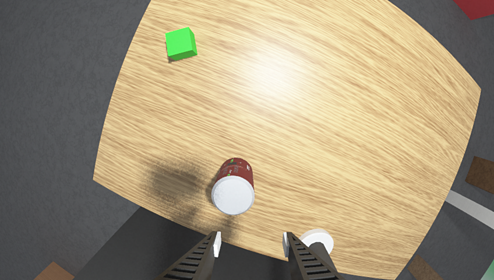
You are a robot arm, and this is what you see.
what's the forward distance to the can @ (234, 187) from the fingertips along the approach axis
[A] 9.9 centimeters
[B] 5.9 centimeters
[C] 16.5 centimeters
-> [C]
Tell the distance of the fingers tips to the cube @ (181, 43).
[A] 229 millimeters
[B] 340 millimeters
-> [B]
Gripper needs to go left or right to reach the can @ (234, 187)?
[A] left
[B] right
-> [A]
